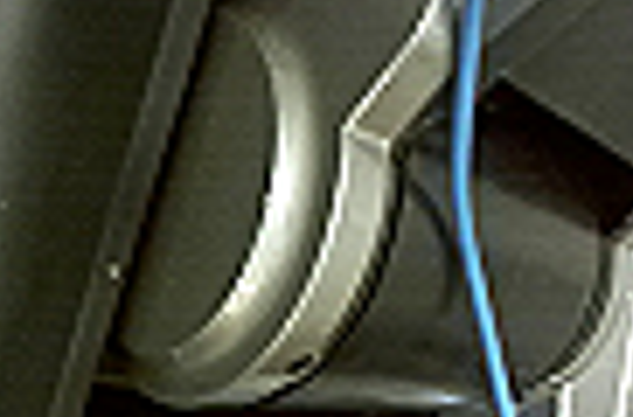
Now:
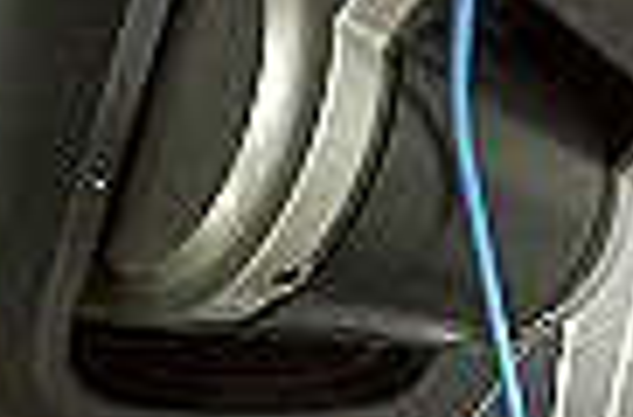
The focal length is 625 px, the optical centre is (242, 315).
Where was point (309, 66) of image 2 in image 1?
[318, 165]
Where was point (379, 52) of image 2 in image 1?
[385, 155]
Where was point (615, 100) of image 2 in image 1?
[609, 171]
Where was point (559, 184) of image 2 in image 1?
[559, 255]
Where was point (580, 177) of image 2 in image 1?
[577, 247]
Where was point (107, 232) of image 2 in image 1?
[121, 317]
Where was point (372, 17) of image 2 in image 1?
[377, 122]
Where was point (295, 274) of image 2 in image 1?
[309, 360]
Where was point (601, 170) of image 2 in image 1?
[597, 239]
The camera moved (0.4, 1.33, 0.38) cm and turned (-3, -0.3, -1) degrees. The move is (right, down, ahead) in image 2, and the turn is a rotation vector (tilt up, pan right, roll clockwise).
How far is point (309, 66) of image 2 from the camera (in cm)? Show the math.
Match in image 1: (318, 165)
Lens distortion: small
Corrected for the turn = (318, 165) rotated by (3, 0.3, 1) degrees = (325, 131)
Parallax in y = 131 - 66 = 65 px
Pixels from centre = 131 - 315 = -184 px
Depth = (focal length × move down - pixels from centre × move ahead) / parallax = (625 × 1.33 - (-184) × 0.38) / 65 = (831.25 - (-69.92)) / 65 = 901.17 / 65 = 13.9 cm
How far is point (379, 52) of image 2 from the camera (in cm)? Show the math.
Match in image 1: (385, 155)
Lens distortion: small
Corrected for the turn = (385, 155) rotated by (3, 0.3, 1) degrees = (394, 122)
Parallax in y = 122 - 52 = 70 px
Pixels from centre = 122 - 315 = -193 px
Depth = (focal length × move down - pixels from centre × move ahead) / parallax = (625 × 1.33 - (-193) × 0.38) / 70 = (831.25 - (-73.34)) / 70 = 904.59 / 70 = 12.9 cm
